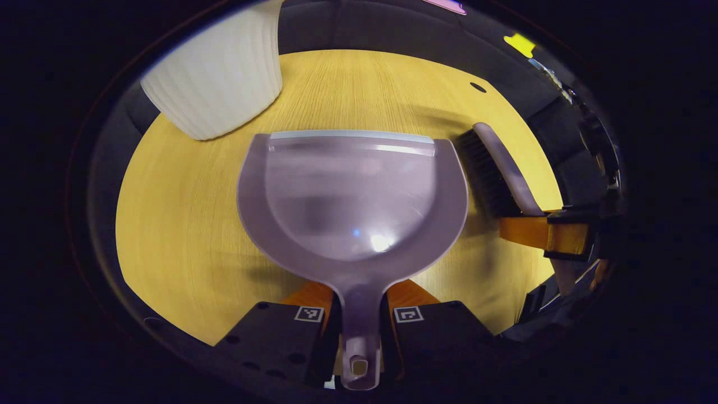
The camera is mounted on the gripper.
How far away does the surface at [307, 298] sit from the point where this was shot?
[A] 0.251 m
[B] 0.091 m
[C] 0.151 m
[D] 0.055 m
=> B
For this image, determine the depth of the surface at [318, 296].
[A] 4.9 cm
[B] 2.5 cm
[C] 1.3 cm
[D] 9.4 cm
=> D
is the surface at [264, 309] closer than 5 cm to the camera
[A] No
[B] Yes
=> A
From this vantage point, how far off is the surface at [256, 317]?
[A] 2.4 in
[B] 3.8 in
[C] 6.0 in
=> A
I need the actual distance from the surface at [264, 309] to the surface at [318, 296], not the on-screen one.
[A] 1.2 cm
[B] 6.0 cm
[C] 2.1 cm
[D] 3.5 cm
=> D
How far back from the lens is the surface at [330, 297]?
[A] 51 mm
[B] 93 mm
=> B
